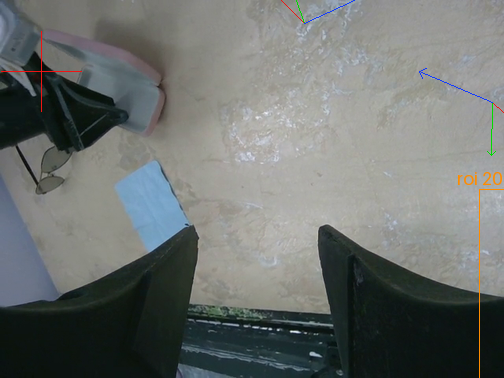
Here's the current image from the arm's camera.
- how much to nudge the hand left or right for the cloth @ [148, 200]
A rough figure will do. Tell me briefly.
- 18 cm left, approximately.
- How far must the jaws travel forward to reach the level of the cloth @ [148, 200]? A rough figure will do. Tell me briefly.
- Estimated 23 cm.
